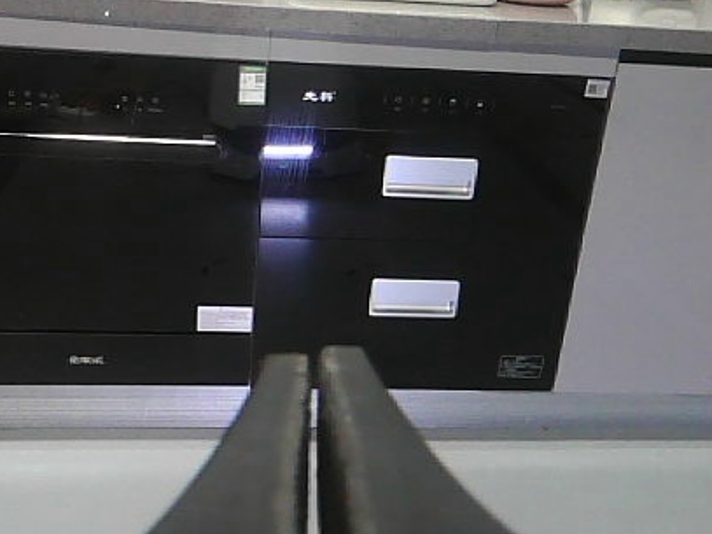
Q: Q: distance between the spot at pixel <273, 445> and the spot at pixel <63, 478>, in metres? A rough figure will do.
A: 1.55 m
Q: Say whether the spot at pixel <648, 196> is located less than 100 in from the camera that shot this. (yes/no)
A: yes
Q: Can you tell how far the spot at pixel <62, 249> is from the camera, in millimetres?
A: 1441 mm
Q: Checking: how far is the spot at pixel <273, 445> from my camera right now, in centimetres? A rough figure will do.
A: 8 cm
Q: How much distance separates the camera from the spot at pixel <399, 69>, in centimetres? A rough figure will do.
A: 140 cm
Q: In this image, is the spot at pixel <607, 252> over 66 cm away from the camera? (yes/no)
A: yes
